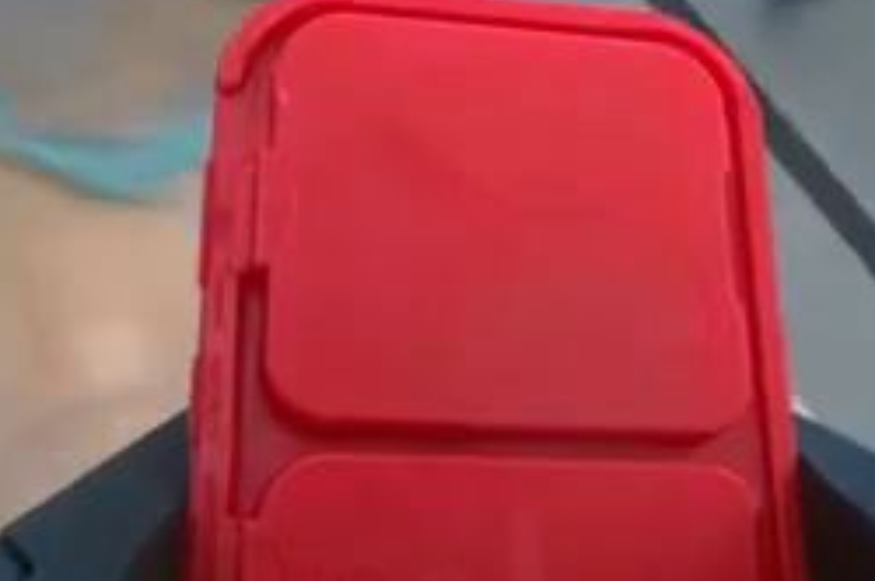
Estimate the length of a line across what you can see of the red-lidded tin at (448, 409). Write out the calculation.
True span ≈ 4.6 cm
Edges: (190, 409), (789, 409)
Span in the image = 789 - 190 = 599 px
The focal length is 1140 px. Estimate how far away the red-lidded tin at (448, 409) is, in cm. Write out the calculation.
Depth = focal length · true span / span in the image = 1140 · 4.6 / 599 = 8.8 cm
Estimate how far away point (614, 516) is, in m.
0.083
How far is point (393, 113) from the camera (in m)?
0.090
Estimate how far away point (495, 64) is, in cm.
9.3
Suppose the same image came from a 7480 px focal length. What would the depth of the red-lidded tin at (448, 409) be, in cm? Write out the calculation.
Depth = focal length · true span / span in the image = 7480 · 4.6 / 599 = 57.4 cm
